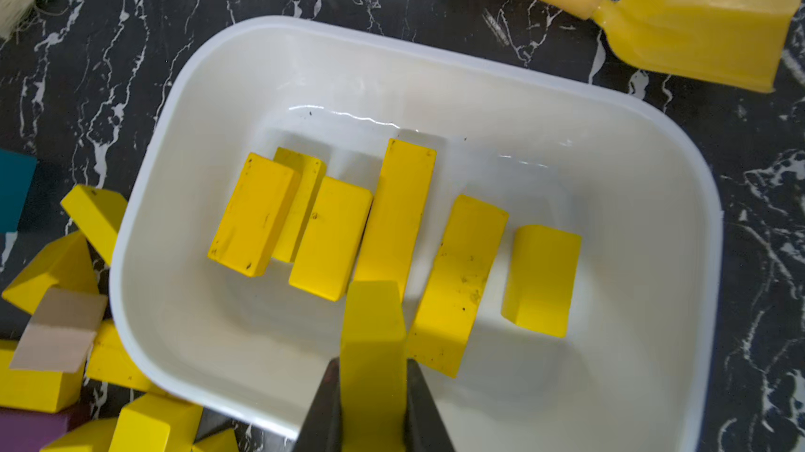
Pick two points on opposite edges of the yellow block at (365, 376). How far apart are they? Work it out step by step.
True size: about 1.5 cm
Edges: (339, 376), (406, 376)
Size in the image = 406 - 339 = 67 px
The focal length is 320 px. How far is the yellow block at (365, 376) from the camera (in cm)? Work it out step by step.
Distance from the camera = focal length * true size / size in the image = 320 * 1.5 / 67 = 7.2 cm
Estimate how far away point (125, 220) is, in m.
0.14
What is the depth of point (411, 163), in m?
0.18
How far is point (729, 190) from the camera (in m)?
0.19
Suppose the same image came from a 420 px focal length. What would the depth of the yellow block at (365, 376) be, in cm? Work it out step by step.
Distance from the camera = focal length * true size / size in the image = 420 * 1.5 / 67 = 9.4 cm
